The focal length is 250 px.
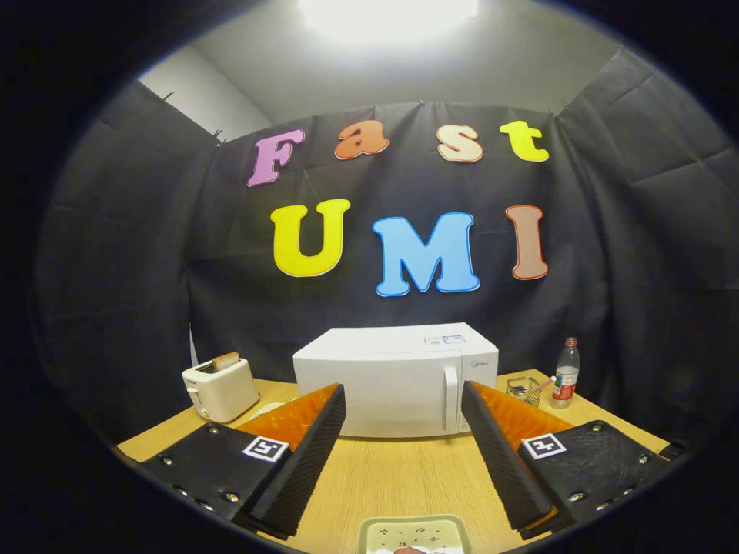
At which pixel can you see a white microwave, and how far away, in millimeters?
(396,381), 429 millimeters

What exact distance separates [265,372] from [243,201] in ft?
2.731

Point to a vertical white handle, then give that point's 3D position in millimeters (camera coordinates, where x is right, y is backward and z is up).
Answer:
(451,398), at (148, -408, -264)

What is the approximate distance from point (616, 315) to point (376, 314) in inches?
34.07

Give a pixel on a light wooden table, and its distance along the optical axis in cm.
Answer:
[399,468], 32.7 cm

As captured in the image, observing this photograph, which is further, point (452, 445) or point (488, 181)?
point (488, 181)

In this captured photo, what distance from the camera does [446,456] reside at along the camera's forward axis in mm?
346

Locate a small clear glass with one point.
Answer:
(523, 388)

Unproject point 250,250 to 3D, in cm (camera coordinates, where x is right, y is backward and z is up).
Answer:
(-48.7, -94.4, 12.6)

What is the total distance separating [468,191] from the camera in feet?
2.670

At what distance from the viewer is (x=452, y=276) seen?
0.805 metres

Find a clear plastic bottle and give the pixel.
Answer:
(566,373)

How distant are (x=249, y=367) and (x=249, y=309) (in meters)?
0.311

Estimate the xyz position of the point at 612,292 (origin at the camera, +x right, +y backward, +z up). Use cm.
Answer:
(82.8, -56.5, -5.2)

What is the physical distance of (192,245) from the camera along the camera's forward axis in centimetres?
94.3

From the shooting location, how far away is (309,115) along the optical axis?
43.29 inches

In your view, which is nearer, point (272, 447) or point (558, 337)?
point (272, 447)

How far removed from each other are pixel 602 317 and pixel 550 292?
24.2 centimetres

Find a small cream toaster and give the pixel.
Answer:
(219, 388)

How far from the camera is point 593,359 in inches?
23.29

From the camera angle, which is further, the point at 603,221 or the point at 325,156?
the point at 325,156

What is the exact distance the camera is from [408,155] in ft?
2.875

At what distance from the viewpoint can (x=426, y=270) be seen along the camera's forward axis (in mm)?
827
